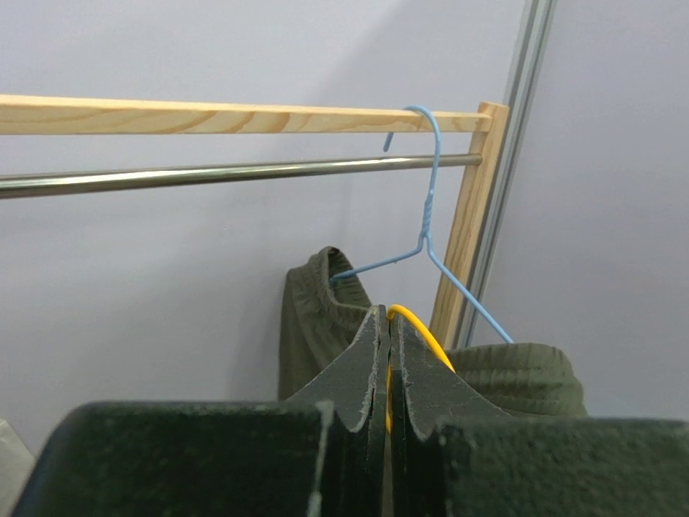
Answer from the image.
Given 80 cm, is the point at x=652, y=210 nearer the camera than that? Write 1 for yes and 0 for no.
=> 1
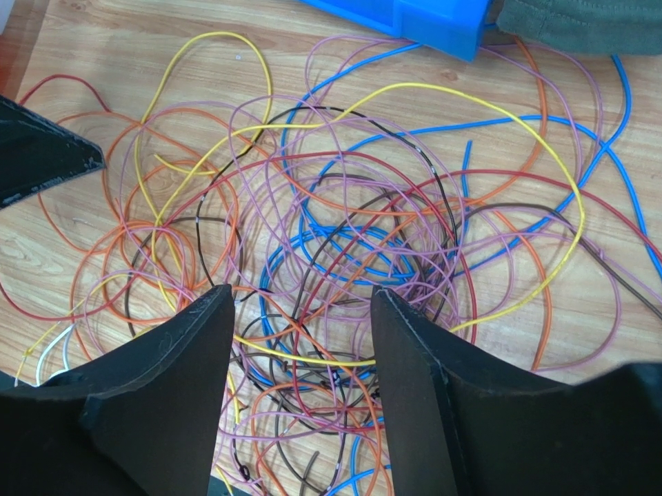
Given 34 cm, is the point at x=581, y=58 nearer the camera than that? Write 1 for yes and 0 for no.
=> 1
